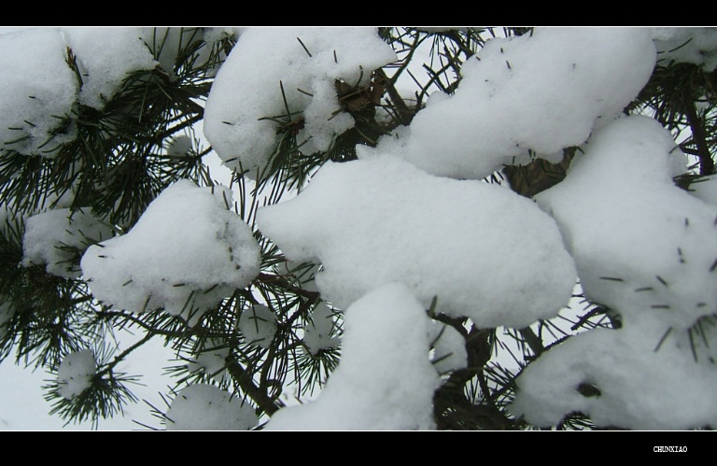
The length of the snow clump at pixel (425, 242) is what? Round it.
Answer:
13 in
